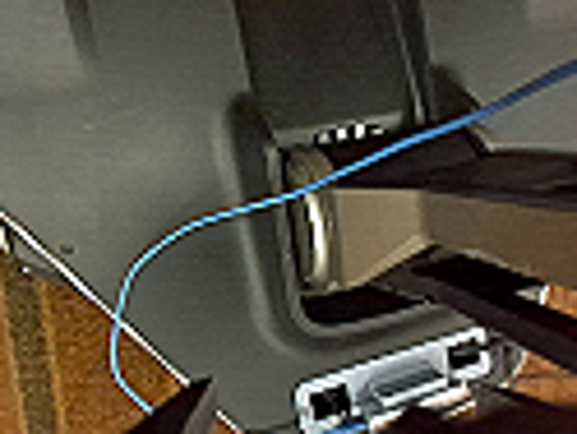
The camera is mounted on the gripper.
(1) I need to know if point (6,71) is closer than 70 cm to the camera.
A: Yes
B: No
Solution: A
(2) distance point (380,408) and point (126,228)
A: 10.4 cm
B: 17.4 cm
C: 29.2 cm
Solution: C
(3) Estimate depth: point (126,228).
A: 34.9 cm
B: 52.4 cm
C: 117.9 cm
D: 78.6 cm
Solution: A
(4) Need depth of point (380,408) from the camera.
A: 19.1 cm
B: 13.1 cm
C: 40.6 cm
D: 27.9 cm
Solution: C
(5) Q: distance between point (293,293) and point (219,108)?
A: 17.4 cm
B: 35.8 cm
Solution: A
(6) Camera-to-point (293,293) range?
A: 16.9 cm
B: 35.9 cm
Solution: B
